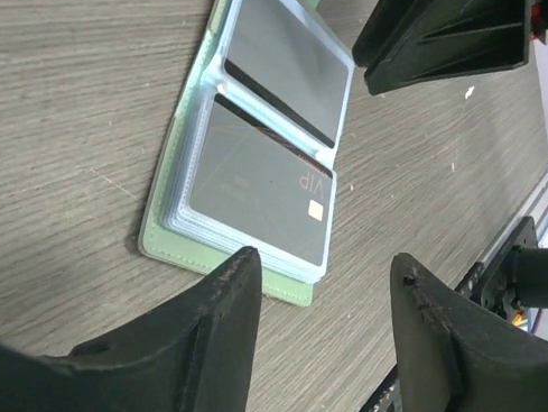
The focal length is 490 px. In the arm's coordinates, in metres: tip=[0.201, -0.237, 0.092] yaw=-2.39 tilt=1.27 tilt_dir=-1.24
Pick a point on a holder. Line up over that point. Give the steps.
Holder: at (193, 171)
Spot straight below the gripper: (179, 266)
Error right in the picture ≈ -0.004 m
Error up in the picture ≈ 0.037 m
Picture right, in the arm's axes = (cos(yaw), sin(yaw)) = (cos(-2.39), sin(-2.39)) = (-0.731, -0.683)
Picture up, in the arm's axes = (-sin(yaw), cos(yaw)) = (0.683, -0.731)
Move = error right * picture right + error up * picture up = -0.004 * (-0.731, -0.683) + 0.037 * (0.683, -0.731) = (0.028, -0.024) m
Goal = tip + move = (0.201, -0.237) + (0.028, -0.024) = (0.229, -0.261) m
Length of the move = sqrt(0.028^2 + (-0.024)^2) = 0.037 m
Lined up before the move (within 0.02 m)? 0.037 >= 0.02, so no
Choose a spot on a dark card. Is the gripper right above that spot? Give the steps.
Dark card: at (288, 42)
Spot straight below the gripper: (179, 266)
Error right in the picture ≈ 0.049 m
Error up in the picture ≈ 0.116 m
Picture right, in the arm's axes = (cos(yaw), sin(yaw)) = (cos(-2.39), sin(-2.39)) = (-0.731, -0.683)
Picture up, in the arm's axes = (-sin(yaw), cos(yaw)) = (0.683, -0.731)
Move = error right * picture right + error up * picture up = 0.049 * (-0.731, -0.683) + 0.116 * (0.683, -0.731) = (0.043, -0.118) m
Goal = tip + move = (0.201, -0.237) + (0.043, -0.118) = (0.244, -0.355) m
Length of the move = sqrt(0.043^2 + (-0.118)^2) = 0.126 m
Lined up (within 0.02 m)? 0.126 >= 0.02, so no
